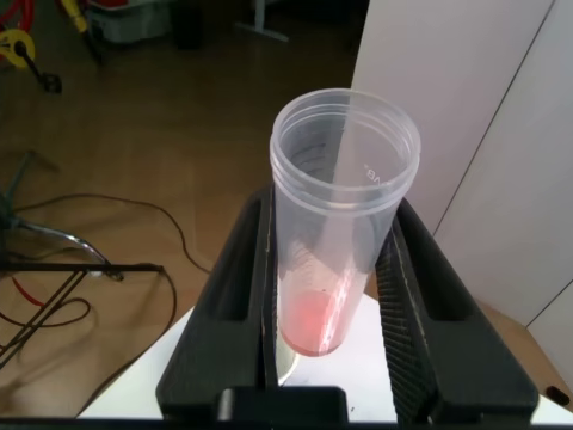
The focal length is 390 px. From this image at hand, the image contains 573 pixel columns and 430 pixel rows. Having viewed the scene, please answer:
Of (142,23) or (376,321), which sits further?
(142,23)

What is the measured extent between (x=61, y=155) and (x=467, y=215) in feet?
5.763

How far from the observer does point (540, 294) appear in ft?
3.861

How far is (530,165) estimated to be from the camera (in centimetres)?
101.0

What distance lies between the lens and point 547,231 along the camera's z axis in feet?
3.501

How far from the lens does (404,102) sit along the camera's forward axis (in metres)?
0.951

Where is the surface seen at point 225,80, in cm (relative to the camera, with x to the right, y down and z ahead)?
(-39.1, -85.2, 244.3)

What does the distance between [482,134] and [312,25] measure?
2.591 metres

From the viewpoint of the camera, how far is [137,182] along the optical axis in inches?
67.67

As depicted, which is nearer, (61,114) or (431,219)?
(431,219)

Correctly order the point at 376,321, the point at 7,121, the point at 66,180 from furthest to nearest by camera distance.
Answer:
the point at 7,121, the point at 66,180, the point at 376,321

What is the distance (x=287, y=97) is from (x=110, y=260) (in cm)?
145.2

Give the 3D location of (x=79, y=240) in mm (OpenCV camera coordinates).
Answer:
(-672, 83, 1245)

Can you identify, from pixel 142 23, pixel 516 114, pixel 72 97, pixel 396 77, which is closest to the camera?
pixel 396 77

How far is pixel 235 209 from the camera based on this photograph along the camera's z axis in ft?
5.386

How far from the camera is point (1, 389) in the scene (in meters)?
1.043

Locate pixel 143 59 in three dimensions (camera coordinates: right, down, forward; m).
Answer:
(-0.958, -1.046, 2.572)

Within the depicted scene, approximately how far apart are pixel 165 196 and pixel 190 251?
340 millimetres

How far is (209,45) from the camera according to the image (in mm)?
2795

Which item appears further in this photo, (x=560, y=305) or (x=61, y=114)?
(x=61, y=114)

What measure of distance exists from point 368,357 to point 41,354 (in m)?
1.106

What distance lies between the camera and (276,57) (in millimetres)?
2745

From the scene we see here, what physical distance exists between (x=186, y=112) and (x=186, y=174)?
0.544 m
